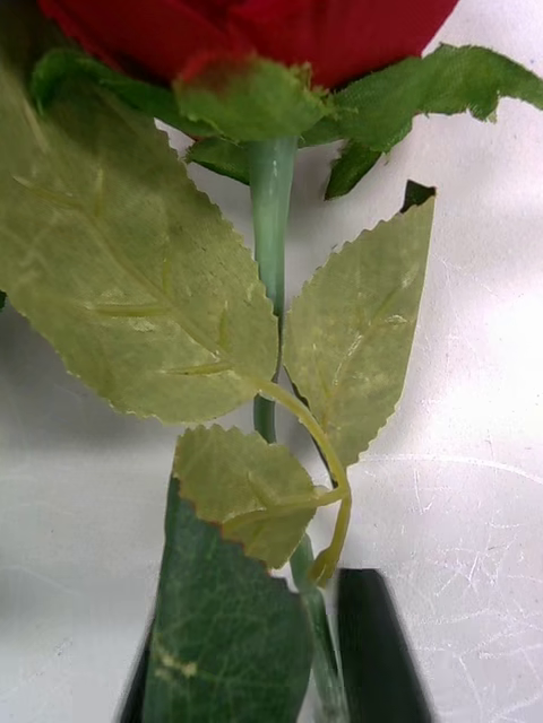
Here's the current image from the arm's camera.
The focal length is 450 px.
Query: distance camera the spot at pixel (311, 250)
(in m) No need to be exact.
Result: 0.10
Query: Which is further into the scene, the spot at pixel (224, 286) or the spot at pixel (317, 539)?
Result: spot at pixel (317, 539)
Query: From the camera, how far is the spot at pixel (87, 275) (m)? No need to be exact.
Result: 0.07
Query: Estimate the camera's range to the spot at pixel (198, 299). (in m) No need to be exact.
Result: 0.08
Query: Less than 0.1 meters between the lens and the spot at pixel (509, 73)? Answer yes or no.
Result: yes
